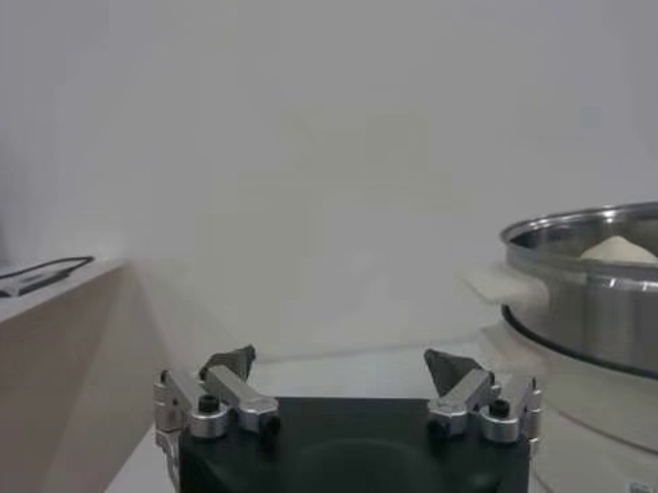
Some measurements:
**Question:** Find the distance between the point at column 204, row 51 and the camera.
**Answer:** It's about 25.4 inches away.

**Question:** Not the pixel distance, the real one: how far is the point at column 391, row 331 from the point at column 390, row 264?
**Answer:** I'd say 4.3 inches.

**Question:** 14 inches: is the point at column 471, row 249 farther than that from the camera?
**Answer:** Yes.

**Question:** Say the depth of the point at column 142, row 353.
**Answer:** It's roughly 28.5 inches from the lens.

**Question:** How far from the camera would you say the point at column 42, row 347 is?
**Answer:** Roughly 28.5 inches.

**Question:** What's the range from the camera to the point at column 391, row 331?
**Answer:** Somewhere near 28.0 inches.

**Question:** How far from the camera would you say the point at column 338, row 86 is?
**Answer:** 25.7 inches from the camera.

**Question:** Please report the distance between the lens and the point at column 390, row 264.
**Answer:** Roughly 27.3 inches.

